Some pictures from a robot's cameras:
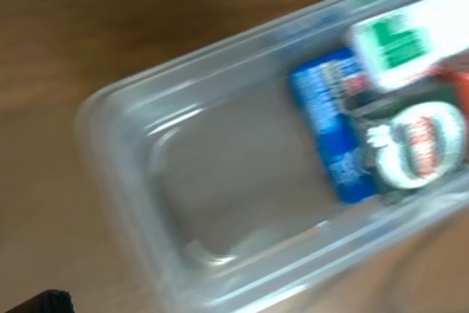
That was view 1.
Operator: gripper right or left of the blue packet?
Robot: Left
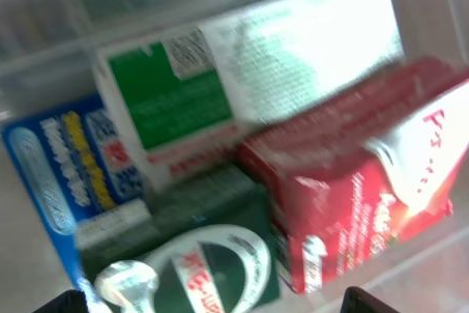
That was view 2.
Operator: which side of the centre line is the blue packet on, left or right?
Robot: Left
